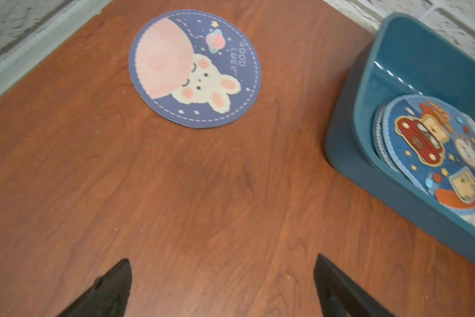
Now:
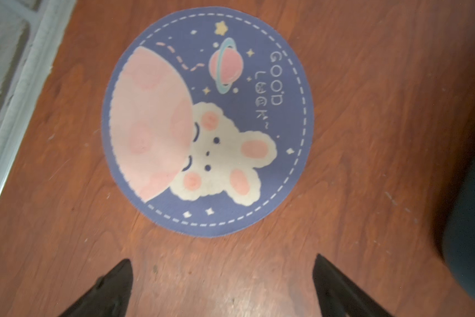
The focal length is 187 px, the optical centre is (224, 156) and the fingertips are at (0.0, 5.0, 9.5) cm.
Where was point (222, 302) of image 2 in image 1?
[198, 173]
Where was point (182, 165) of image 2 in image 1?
[182, 82]
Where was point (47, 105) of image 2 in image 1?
[90, 29]
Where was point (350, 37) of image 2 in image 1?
[279, 47]
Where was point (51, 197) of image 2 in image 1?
[75, 84]
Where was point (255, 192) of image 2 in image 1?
[227, 106]
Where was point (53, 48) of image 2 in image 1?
[104, 2]
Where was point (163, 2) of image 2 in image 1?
[183, 4]
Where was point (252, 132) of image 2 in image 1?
[227, 75]
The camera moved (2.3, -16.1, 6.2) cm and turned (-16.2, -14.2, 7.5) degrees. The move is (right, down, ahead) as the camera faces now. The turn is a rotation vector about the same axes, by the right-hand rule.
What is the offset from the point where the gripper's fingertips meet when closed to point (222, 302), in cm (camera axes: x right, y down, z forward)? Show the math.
Same point in image 1: (198, 173)
Lens distortion: small
Without the rotation = (198, 173) rotated by (16.2, 14.2, -7.5) degrees = (244, 120)
Parallax in y = 120 - 302 = -182 px
Pixels from centre = 120 - 156 = -36 px
Depth = (focal length * move down - pixels from centre * move ahead) / parallax = (187 * (-16.1) - (-36) * 6.2) / (-182) = (-3010.7 - (-223.2)) / (-182) = -2787.5 / (-182) = 15.3 cm
Right of the camera: about -0.2 cm
Down from the camera: about 11.2 cm
From the fingertips = (right, down, depth) - fingertips = (-0.2, 11.2, 15.3) - (0.0, 5.0, 9.5) = (-0.2, 6.2, 5.8) cm
If I closed now, would that point be between the fingertips? no
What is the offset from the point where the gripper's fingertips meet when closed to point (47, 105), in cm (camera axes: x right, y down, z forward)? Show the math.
Same point in image 1: (90, 29)
Lens distortion: small, but non-square pixels can throw off triangulation
Depth by eye: about 17.5 cm
Right of the camera: about -16.7 cm
Down from the camera: about -4.5 cm
From the fingertips = (right, down, depth) - fingertips = (-16.7, -4.5, 17.5) - (0.0, 5.0, 9.5) = (-16.7, -9.5, 8.0) cm
If I closed now, would that point be between the fingertips? no
